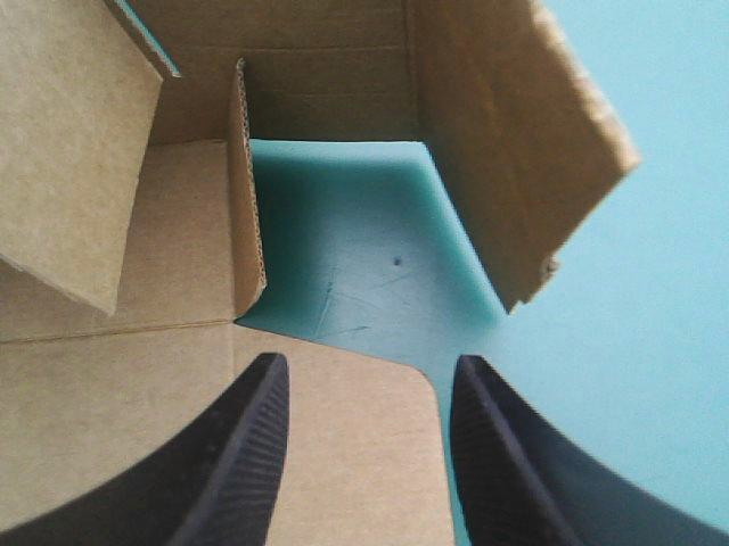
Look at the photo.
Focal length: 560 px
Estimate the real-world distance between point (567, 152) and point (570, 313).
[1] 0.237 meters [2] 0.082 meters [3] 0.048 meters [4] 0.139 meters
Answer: 4
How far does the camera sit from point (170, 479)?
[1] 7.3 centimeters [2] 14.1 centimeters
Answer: 1
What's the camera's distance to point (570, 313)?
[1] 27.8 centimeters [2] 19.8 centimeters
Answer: 1
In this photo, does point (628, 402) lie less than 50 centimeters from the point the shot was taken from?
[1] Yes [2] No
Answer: 1
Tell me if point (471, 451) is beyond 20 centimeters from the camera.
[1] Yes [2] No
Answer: 2
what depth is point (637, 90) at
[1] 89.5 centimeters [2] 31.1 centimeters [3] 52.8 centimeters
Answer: 2
